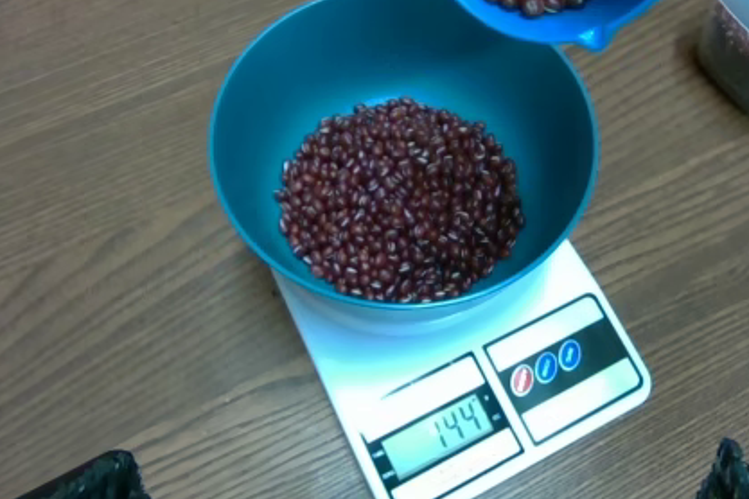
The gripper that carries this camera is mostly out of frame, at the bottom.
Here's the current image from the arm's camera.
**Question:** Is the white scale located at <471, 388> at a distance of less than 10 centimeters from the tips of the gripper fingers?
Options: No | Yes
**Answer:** No

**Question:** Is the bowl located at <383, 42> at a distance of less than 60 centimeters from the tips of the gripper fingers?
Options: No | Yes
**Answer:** Yes

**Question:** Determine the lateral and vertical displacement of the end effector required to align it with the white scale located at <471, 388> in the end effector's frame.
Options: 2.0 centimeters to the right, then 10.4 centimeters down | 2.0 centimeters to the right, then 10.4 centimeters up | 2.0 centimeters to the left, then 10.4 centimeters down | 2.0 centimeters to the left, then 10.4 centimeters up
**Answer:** 2.0 centimeters to the right, then 10.4 centimeters down

